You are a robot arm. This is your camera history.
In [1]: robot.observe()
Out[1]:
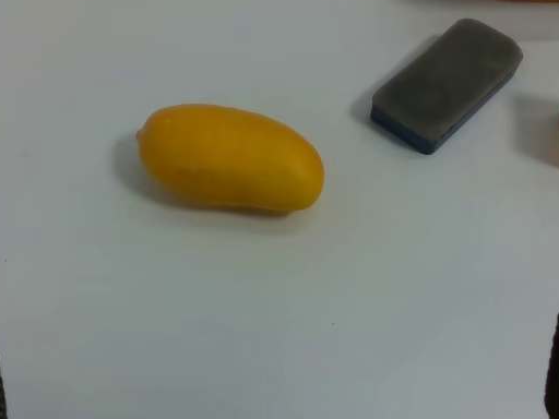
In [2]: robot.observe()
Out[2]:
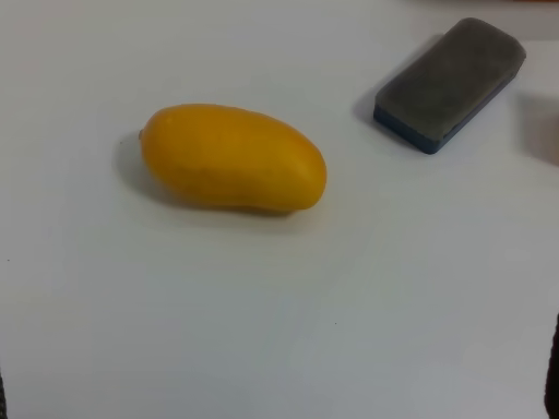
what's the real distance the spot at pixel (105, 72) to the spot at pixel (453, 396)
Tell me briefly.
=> Around 21.5 centimetres, point to point.
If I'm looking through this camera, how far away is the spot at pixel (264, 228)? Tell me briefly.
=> 27.8 centimetres, roughly.
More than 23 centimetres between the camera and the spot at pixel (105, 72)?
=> yes
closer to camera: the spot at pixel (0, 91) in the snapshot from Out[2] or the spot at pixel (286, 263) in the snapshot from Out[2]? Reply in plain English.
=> Going with the spot at pixel (286, 263) in the snapshot from Out[2].
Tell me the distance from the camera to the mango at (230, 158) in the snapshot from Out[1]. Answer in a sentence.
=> The mango at (230, 158) in the snapshot from Out[1] sits about 29.2 centimetres away.
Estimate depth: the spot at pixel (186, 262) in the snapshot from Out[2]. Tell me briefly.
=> 27.0 centimetres or so.
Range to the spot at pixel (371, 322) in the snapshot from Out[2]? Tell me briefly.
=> Estimated at 25.8 centimetres.
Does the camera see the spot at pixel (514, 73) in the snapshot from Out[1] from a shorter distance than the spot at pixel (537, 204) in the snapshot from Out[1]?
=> no
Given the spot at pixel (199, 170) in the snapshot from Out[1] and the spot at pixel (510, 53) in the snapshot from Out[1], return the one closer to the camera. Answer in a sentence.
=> The closer one is the spot at pixel (199, 170) in the snapshot from Out[1].
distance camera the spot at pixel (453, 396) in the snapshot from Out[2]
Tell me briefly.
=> The depth is 24.4 centimetres.
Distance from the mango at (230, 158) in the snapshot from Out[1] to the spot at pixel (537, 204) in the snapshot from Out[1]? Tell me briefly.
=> It comes to 15.5 centimetres.
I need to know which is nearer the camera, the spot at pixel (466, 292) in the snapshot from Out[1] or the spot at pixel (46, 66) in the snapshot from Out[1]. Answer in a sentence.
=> The closer one is the spot at pixel (466, 292) in the snapshot from Out[1].
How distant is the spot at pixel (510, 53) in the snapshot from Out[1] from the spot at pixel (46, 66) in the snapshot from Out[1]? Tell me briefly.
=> I get 26.2 centimetres.
